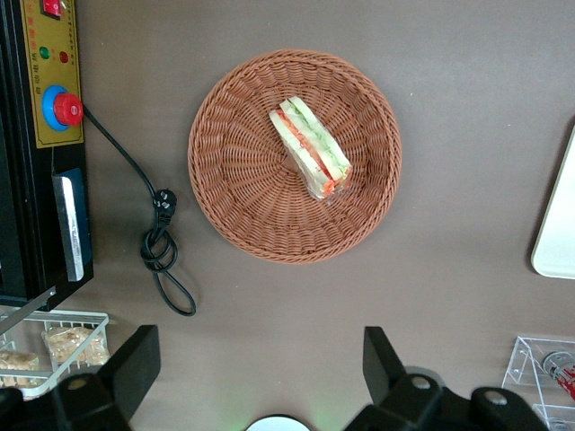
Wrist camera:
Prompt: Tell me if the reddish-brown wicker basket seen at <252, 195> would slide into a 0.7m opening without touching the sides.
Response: yes

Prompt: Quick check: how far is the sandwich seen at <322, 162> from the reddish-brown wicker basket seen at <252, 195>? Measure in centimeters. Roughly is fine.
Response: 15cm

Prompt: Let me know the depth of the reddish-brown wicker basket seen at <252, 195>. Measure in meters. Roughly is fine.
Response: 0.54m

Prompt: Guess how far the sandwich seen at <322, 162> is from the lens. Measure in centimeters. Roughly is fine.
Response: 42cm

